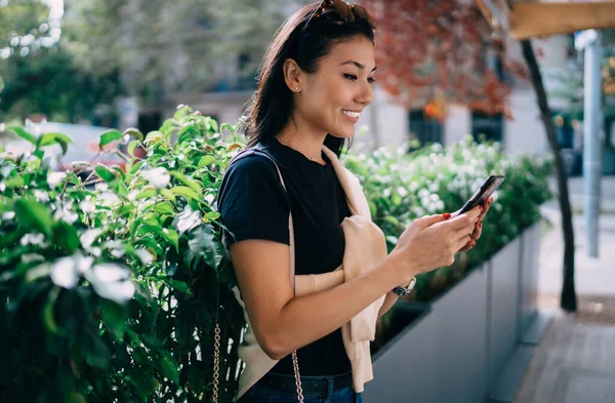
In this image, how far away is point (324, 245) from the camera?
1544 millimetres

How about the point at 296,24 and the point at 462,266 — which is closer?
the point at 296,24

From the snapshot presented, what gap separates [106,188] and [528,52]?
5.47m

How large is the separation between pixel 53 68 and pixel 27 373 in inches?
1067

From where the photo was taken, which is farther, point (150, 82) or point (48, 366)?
point (150, 82)

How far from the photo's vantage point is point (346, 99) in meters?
1.63

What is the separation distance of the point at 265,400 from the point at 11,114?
2701 cm

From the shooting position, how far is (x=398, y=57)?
10.9m

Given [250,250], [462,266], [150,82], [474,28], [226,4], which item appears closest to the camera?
[250,250]

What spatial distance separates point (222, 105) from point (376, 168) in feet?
99.2

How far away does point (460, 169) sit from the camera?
447 cm

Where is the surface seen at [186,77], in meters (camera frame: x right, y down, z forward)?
(-4.99, -5.10, 26.22)

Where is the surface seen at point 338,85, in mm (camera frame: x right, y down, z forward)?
(79, -294, 1617)

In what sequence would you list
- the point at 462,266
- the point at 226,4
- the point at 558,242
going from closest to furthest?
the point at 462,266 < the point at 558,242 < the point at 226,4

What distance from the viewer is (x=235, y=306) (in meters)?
1.65

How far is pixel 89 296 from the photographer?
0.99m

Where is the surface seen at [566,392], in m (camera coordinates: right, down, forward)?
(1.69, 1.24, 4.15)

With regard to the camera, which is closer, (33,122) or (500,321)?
(33,122)

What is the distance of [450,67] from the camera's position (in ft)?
37.8

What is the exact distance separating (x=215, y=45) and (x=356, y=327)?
78.6 ft

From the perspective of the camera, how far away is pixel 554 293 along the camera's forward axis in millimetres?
6895

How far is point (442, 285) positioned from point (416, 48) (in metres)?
7.30

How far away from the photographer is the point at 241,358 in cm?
162
